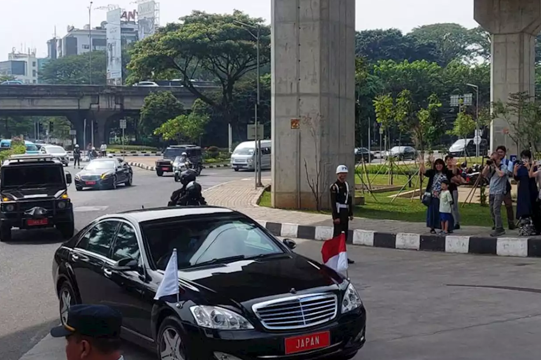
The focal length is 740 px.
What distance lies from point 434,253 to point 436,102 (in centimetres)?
2009

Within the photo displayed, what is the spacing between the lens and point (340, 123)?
20161mm

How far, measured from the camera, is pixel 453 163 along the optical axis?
15.7 metres

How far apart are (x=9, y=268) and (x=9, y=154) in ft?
94.1

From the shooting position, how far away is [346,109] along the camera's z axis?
20.4 meters

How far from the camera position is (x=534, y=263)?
12398mm

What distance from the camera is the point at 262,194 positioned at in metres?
25.3

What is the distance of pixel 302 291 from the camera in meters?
6.01

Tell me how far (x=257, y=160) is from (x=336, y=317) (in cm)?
2175

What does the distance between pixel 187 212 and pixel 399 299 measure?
3336 mm

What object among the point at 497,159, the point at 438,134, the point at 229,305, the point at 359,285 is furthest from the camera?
the point at 438,134

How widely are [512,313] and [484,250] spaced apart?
18.3 feet

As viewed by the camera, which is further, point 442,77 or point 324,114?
point 442,77

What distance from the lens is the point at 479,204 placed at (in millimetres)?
21594

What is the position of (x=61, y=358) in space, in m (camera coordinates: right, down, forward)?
(-1.99, 1.70, 7.07)

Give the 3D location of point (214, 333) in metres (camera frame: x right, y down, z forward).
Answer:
(-0.43, 1.18, 5.67)

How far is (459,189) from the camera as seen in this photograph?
28.1m

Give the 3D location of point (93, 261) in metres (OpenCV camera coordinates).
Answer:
(-1.81, 0.84, 7.54)

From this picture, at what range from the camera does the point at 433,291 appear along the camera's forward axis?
32.5ft

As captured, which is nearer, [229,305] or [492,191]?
[229,305]

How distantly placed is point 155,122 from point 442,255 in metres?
59.6

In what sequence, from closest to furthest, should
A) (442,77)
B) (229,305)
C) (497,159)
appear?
(229,305), (497,159), (442,77)

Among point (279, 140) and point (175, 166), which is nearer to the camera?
point (279, 140)
